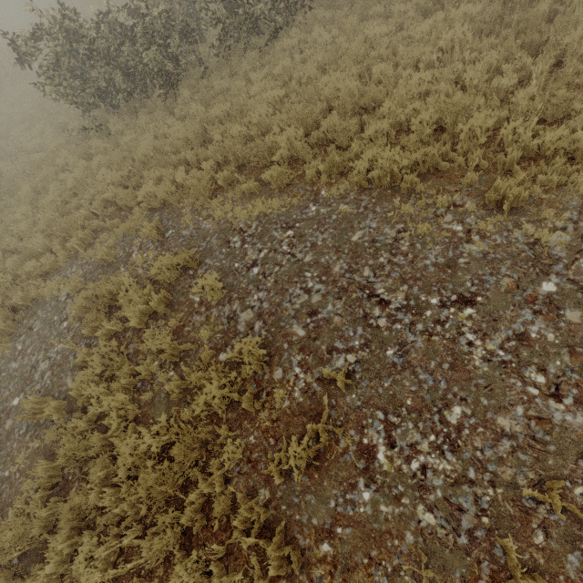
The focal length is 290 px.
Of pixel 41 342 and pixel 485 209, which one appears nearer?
pixel 485 209

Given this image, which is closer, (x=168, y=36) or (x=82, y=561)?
(x=82, y=561)

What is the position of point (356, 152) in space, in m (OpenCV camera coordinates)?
(1.39, -2.97, 6.23)

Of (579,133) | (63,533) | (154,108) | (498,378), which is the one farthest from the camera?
(154,108)

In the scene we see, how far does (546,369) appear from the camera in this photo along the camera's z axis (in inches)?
140

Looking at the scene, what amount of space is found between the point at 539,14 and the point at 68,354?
41.9 feet

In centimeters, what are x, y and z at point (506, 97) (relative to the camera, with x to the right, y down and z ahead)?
(437, -395, 592)

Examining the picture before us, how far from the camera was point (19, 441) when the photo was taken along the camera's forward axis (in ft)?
18.7

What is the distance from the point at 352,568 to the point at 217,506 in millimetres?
1805

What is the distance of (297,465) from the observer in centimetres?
392

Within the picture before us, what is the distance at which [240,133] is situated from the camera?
8.28 meters

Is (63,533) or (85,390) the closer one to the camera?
(63,533)

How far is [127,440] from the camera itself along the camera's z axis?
4395mm

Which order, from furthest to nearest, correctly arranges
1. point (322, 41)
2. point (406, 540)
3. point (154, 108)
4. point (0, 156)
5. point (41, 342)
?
1. point (0, 156)
2. point (154, 108)
3. point (322, 41)
4. point (41, 342)
5. point (406, 540)

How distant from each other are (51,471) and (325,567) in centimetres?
471

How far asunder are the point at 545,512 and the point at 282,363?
134 inches

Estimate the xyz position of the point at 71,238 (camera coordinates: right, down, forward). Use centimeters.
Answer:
(-645, -156, 855)

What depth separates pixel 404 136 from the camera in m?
6.30

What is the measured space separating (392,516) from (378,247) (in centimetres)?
385

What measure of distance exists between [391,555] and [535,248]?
4452 mm

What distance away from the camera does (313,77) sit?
806cm

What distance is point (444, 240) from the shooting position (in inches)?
190

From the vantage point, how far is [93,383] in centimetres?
513
